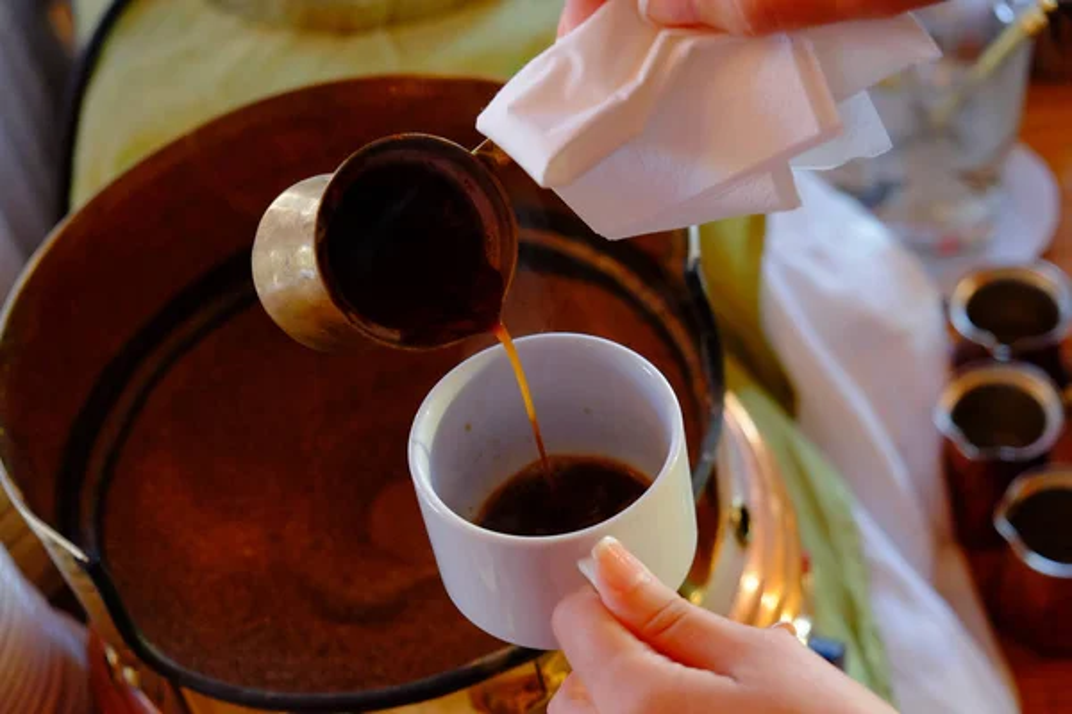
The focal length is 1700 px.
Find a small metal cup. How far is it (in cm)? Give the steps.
Location: (313, 216)
Edge pixels: (259, 297), (508, 161)
Size in pixels = √((508 - 259)² + (297 - 161)²) = 284 px
Real size ≈ 8.0 cm
Distance = focal length · real size / size in pixels = 1700 · 8.0 / 284 = 47.9 cm
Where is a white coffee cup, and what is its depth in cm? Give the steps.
Location: (502, 445)
Edge pixels: (456, 602), (635, 352)
Size in pixels = √((635 - 456)² + (602 - 352)²) = 307 px
Real size ≈ 8.7 cm
Distance = focal length · real size / size in pixels = 1700 · 8.7 / 307 = 48.2 cm
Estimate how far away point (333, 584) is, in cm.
58.3
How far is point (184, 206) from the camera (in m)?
0.620
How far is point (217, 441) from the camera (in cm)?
63.1
